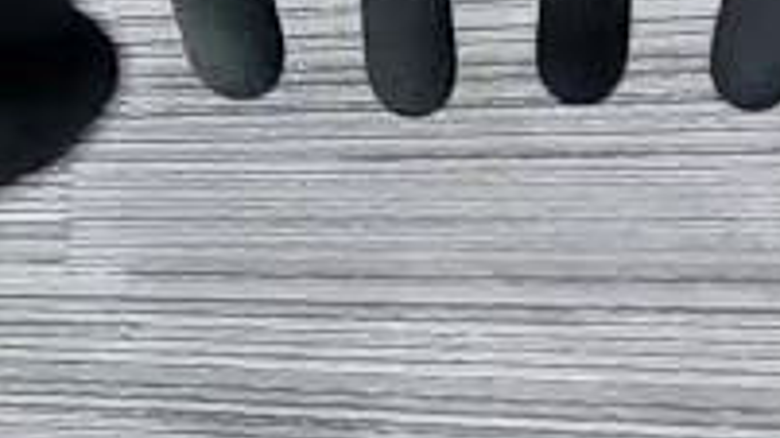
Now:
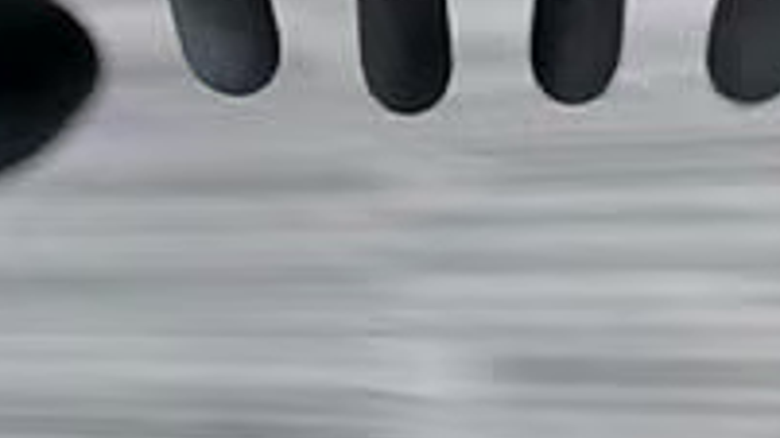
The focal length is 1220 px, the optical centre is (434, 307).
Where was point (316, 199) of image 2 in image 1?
out of view
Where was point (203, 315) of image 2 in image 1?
out of view
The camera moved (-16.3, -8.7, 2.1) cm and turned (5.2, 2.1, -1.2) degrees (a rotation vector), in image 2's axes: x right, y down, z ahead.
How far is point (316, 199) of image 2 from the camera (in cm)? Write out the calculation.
In image 1: out of view, so can't triangulate
Depth ≈ 61.4 cm
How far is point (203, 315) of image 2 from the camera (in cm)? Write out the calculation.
In image 1: out of view, so can't triangulate
Depth ≈ 63.1 cm
